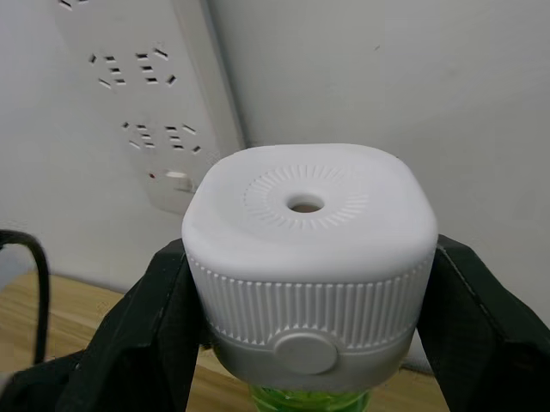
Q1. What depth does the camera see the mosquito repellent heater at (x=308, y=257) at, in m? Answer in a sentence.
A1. The mosquito repellent heater at (x=308, y=257) has a depth from the camera of 0.061 m.

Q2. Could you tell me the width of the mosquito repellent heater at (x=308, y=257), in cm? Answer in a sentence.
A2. Width-wise, the mosquito repellent heater at (x=308, y=257) comes in at 5.0 cm.

